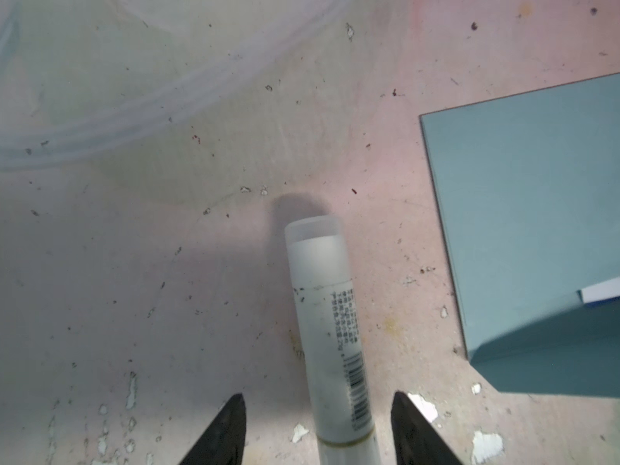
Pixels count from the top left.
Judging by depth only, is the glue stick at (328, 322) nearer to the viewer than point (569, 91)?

yes

